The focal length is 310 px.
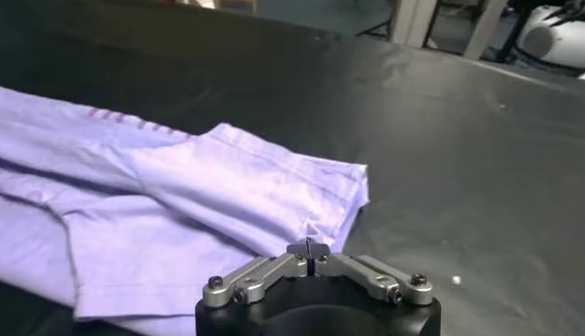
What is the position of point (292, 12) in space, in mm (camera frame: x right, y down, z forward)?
(1, -1372, 2745)

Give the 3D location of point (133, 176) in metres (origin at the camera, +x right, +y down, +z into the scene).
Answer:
(-0.138, 0.007, 0.265)

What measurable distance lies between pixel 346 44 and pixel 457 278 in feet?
1.29

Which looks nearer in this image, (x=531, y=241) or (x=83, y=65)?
(x=531, y=241)

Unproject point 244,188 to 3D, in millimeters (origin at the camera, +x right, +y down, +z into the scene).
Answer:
(-40, 18, 261)

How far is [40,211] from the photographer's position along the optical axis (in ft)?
0.86

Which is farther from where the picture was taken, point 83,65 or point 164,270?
point 83,65

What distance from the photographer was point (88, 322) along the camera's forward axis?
0.21 m

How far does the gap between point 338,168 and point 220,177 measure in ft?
0.35

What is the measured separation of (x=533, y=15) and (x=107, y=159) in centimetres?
283.2

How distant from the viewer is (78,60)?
17.34 inches

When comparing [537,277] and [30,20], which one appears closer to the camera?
[537,277]

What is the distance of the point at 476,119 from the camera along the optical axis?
0.38 m

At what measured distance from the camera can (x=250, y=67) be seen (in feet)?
1.46

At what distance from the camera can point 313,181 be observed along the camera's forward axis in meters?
0.28

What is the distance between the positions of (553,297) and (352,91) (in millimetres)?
295

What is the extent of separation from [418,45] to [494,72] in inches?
31.11

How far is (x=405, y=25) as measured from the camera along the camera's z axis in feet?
3.71

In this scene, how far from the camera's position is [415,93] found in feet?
1.37

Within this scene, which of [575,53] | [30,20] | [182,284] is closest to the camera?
[182,284]

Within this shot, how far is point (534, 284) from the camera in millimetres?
239

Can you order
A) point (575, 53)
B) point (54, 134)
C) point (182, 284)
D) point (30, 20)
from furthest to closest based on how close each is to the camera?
point (575, 53) > point (30, 20) > point (54, 134) > point (182, 284)

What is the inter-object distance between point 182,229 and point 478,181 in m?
0.29
